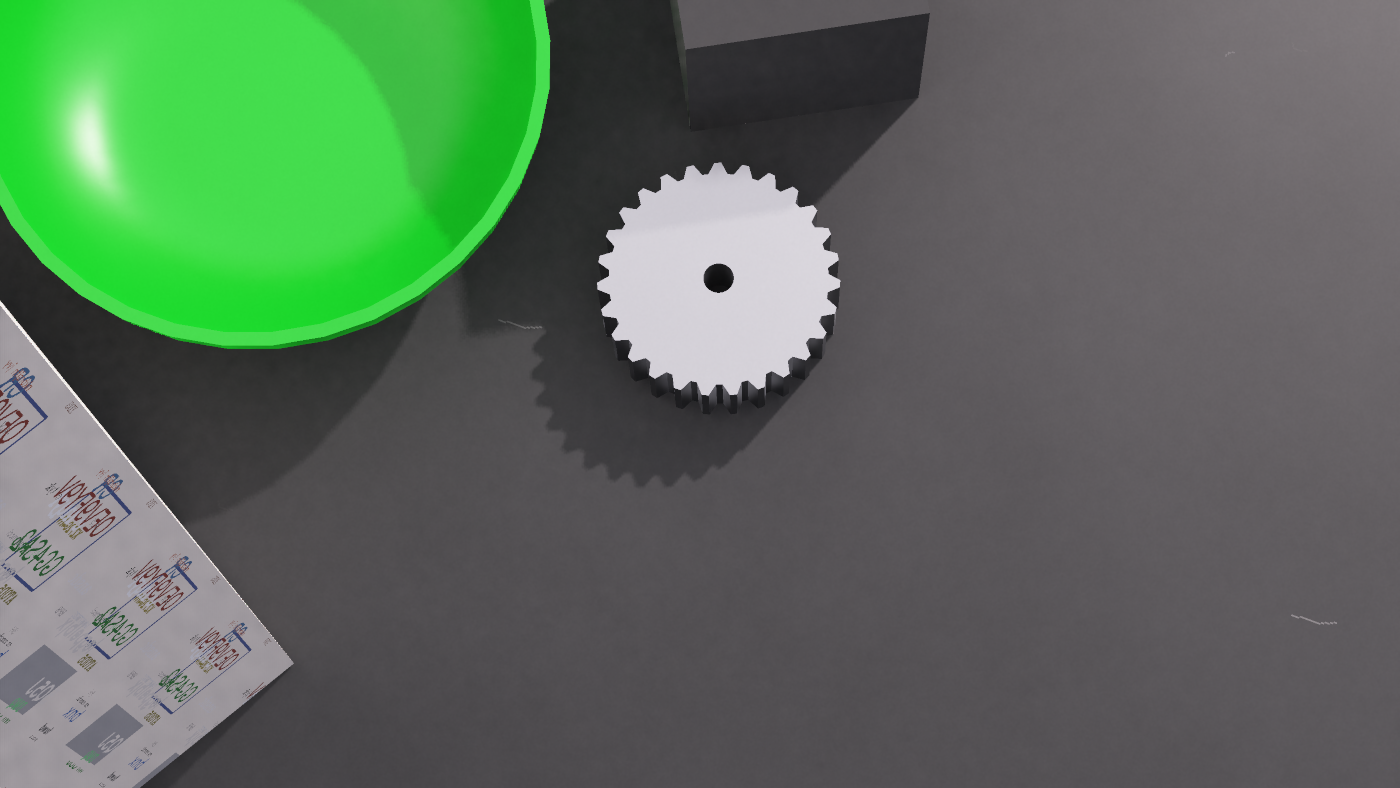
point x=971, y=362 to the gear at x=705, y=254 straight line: 6.5 centimetres
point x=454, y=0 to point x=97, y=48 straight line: 8.2 centimetres
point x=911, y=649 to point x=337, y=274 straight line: 15.3 centimetres
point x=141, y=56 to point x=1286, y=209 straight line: 26.4 centimetres
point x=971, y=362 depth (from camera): 71.8 centimetres
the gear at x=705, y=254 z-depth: 70.8 centimetres
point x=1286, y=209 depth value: 72.6 centimetres
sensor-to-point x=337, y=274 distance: 71.8 centimetres
